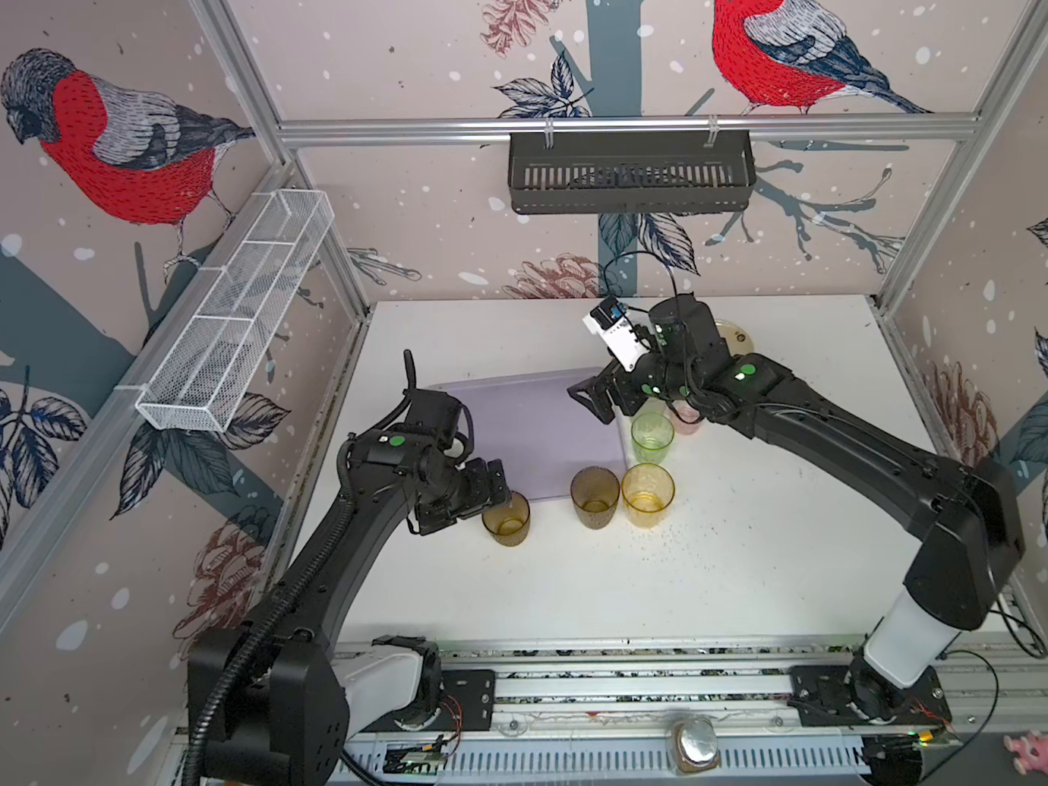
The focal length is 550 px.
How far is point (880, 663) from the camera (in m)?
0.628
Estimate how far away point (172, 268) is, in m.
0.747
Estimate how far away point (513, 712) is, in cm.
74.1
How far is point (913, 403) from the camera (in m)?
1.069
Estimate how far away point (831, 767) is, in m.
0.703
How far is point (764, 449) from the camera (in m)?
0.576
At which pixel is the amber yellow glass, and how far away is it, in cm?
(647, 490), 92.9 cm
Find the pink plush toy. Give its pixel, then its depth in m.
(1036, 752), 0.683 m
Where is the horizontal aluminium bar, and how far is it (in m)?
(509, 130), 0.926 m
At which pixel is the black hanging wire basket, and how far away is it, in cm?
(629, 175), 105.9 cm
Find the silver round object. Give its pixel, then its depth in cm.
(692, 749), 62.3 cm
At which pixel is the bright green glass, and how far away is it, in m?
(651, 435), 0.989 m
